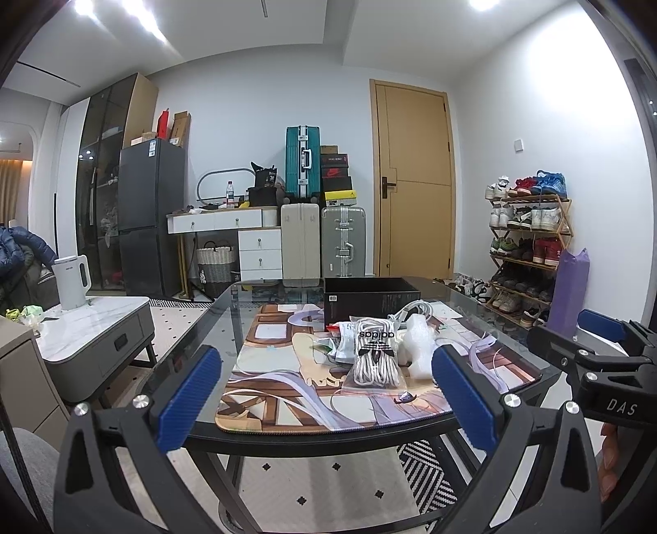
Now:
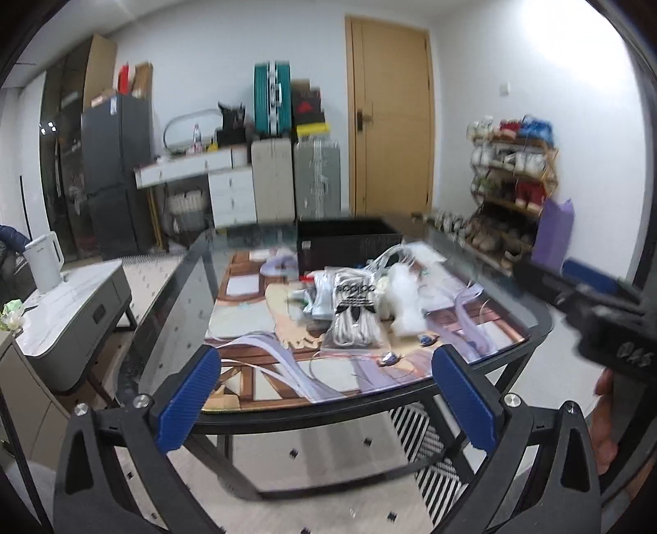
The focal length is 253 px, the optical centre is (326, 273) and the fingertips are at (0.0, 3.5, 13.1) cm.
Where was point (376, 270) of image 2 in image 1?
[395, 321]
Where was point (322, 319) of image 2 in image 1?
[345, 363]
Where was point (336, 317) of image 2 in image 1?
[357, 360]
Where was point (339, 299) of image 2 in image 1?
[361, 343]
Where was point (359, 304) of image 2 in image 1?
[379, 348]
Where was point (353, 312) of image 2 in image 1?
[374, 356]
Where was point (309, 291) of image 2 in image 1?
[334, 339]
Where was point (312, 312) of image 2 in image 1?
[335, 355]
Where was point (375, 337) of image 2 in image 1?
[393, 377]
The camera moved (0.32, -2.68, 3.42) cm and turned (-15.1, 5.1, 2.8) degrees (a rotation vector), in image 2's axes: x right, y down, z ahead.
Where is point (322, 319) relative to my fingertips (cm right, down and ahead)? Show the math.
Match in image 1: (345, 363)
Lens distortion: too large to triangulate
Depth ≈ 30.7 cm
Right of the camera = (x - centre x) · depth / focal length = (322 - 326) · 30.7 / 253 = -0.5 cm
Down from the camera = (y - centre y) · depth / focal length = (319 - 273) · 30.7 / 253 = 5.6 cm
Offset = (right, down, depth) - fingertips = (-0.5, 5.6, 30.7) - (0.0, 3.5, 13.1) = (-0.5, 2.1, 17.6) cm
Between the fingers? no
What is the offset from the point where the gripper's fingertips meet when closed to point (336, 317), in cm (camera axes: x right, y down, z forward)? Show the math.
Match in image 1: (357, 360)
Lens distortion: too large to triangulate
Depth ≈ 28.3 cm
Right of the camera = (x - centre x) · depth / focal length = (336 - 326) · 28.3 / 253 = 1.1 cm
Down from the camera = (y - centre y) · depth / focal length = (317 - 273) · 28.3 / 253 = 4.9 cm
Offset = (right, down, depth) - fingertips = (1.1, 4.9, 28.3) - (0.0, 3.5, 13.1) = (1.1, 1.4, 15.2) cm
Between the fingers? no
